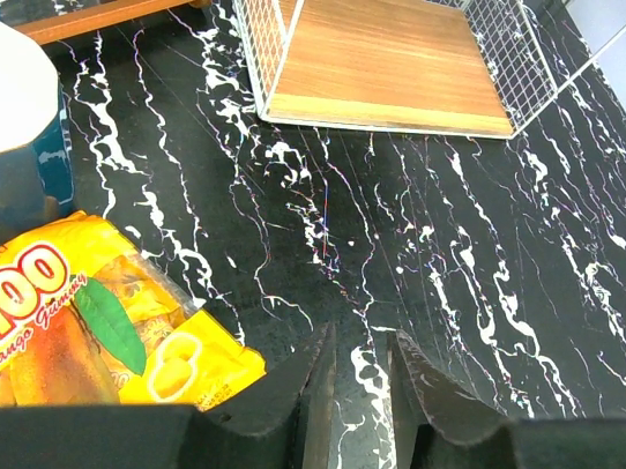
Operator: How far do the fingertips need to slide left or right to match up with the orange-yellow bag at (x=109, y=335)?
A: 0.128 m to the right
B: 0.128 m to the left
Robot: B
Operator: How much approach distance remains between the fingertips and the orange-yellow bag at (x=109, y=335)?
A: 0.025 m
B: 0.065 m
C: 0.040 m
Robot: C
